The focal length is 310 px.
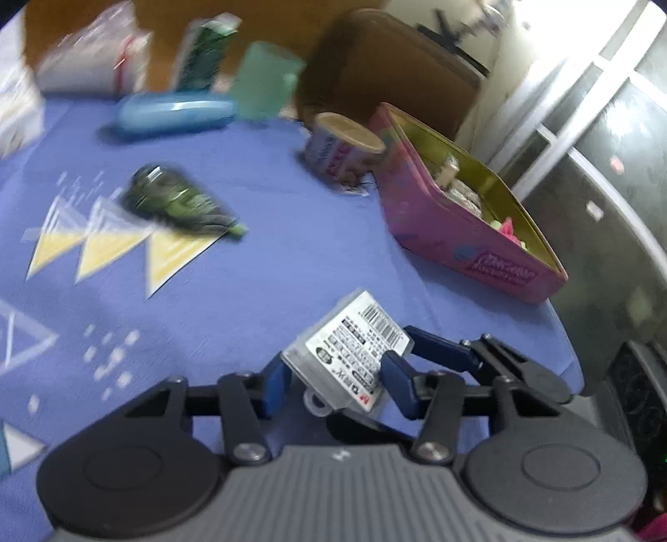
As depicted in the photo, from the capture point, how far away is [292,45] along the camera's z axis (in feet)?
1.254

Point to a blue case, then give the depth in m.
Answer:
(175, 112), 0.238 m

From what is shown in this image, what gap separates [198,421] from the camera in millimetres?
127

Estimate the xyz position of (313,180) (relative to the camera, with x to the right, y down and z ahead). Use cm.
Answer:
(-2.9, -11.3, 31.5)

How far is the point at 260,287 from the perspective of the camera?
0.644ft

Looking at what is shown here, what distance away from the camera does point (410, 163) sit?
1.043 feet

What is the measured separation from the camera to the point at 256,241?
0.221 m

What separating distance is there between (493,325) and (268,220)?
0.844 ft

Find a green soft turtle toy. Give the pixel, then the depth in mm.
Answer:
(179, 200), 191 mm

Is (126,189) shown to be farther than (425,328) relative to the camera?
No

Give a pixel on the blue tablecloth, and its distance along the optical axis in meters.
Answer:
[270,258], 0.216 meters

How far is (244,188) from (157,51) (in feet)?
1.066

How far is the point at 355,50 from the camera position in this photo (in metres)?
0.396

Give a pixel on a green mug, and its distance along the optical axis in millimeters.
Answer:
[267,81], 324 millimeters

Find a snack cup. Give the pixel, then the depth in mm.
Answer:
(342,146), 310 mm

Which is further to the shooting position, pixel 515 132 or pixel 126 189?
pixel 515 132

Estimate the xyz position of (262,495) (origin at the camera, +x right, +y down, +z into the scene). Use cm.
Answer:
(-1.5, 3.9, 4.7)

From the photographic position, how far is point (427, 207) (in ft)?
0.931

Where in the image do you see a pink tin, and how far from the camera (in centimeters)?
(466,217), 28.6 centimeters

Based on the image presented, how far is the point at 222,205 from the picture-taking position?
208 mm

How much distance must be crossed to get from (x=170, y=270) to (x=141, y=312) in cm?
3.5

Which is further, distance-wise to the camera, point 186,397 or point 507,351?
point 507,351

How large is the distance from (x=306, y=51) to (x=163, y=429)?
539 mm
